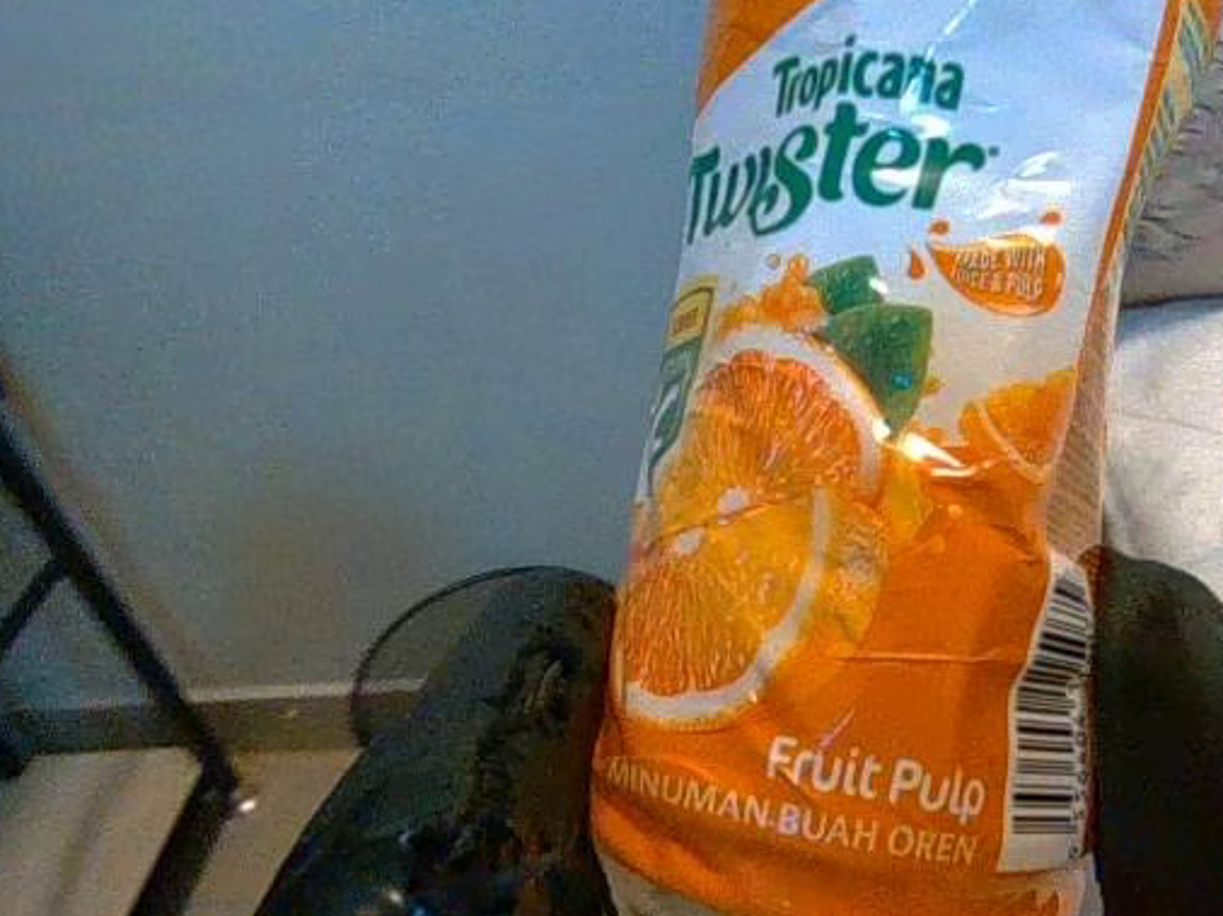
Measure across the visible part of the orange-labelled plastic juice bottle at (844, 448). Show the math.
Actual size ≈ 4.0 cm
Endpoints: (654, 419), (1099, 488)
Size in the image = √((1099 − 654)² + (488 − 419)²) = 450 px
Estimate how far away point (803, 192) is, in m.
0.082
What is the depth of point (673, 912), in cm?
7.5
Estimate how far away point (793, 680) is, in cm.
7.3
